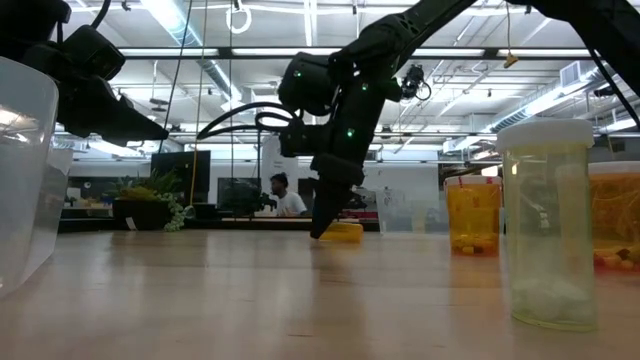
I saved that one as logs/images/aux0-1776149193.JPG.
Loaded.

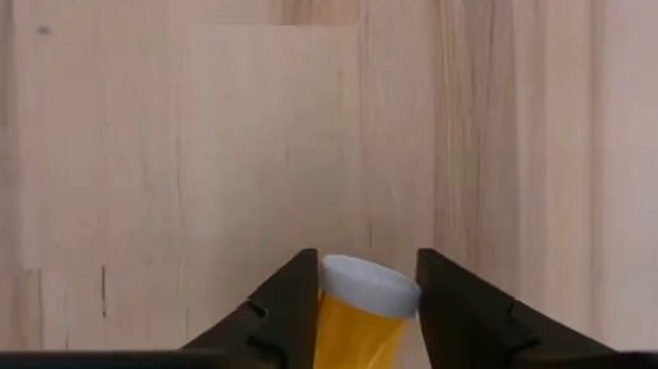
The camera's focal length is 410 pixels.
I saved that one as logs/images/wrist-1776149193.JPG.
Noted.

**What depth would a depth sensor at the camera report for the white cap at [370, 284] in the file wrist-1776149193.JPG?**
~94 millimeters

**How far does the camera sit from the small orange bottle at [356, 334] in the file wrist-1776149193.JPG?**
~95 millimeters

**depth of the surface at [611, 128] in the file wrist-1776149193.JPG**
~121 millimeters

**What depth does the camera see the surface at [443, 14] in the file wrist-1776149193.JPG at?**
~118 millimeters

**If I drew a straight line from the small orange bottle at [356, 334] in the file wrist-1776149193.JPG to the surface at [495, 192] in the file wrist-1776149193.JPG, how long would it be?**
~58 millimeters

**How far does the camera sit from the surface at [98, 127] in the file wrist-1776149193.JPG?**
~110 millimeters

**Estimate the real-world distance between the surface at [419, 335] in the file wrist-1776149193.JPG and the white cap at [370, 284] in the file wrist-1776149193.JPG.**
~33 millimeters

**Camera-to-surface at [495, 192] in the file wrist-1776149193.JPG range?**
~118 millimeters

